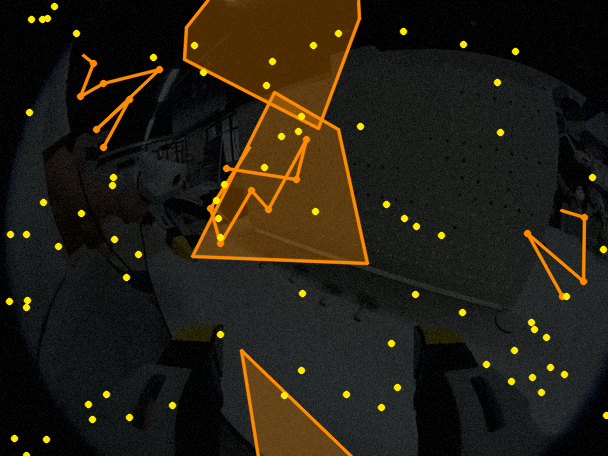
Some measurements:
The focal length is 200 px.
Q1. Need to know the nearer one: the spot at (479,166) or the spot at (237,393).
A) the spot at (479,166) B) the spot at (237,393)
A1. B)

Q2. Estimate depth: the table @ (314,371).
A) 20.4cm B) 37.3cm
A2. A)

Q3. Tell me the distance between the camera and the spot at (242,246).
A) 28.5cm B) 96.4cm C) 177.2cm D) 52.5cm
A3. D)

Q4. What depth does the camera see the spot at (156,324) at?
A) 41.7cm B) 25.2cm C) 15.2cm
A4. B)

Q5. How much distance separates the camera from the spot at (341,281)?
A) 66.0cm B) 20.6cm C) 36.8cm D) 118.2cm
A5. C)

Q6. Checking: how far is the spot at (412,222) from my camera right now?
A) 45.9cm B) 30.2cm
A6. B)

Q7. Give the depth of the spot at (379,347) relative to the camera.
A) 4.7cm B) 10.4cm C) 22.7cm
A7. C)

